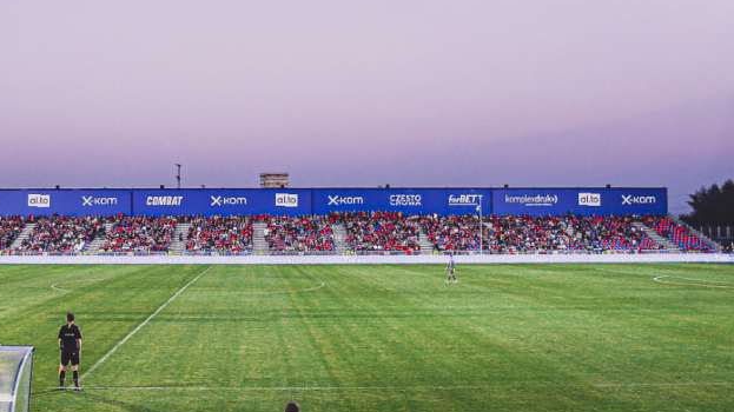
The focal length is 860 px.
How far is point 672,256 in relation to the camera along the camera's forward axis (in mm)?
77558

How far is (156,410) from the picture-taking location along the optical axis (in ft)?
47.3

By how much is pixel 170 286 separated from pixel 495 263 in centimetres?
3457

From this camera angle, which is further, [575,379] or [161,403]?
[575,379]

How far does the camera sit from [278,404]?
597 inches

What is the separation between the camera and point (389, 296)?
3818cm

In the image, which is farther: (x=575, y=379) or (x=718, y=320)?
(x=718, y=320)

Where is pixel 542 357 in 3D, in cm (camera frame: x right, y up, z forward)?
(408, -361, 2078)

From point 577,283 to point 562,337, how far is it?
2328 cm

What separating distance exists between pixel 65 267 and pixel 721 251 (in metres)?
58.6

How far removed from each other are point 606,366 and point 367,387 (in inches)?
230

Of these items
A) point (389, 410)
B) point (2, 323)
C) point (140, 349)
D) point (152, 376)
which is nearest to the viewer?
point (389, 410)

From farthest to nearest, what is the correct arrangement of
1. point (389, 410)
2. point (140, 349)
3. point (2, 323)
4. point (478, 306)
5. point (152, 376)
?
point (478, 306), point (2, 323), point (140, 349), point (152, 376), point (389, 410)

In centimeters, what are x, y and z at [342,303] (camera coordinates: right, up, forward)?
(-105, -395, 3476)

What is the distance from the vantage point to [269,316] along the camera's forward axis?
1170 inches

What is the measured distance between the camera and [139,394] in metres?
15.7

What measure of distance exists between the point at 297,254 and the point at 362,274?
22.8 meters

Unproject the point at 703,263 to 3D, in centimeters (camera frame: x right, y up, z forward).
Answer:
(2595, -468, 7093)

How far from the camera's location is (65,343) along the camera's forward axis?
15.7 m

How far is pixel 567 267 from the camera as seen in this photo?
6430cm

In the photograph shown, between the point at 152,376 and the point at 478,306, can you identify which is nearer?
the point at 152,376

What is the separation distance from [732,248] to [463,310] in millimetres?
57991

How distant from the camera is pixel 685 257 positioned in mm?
76567
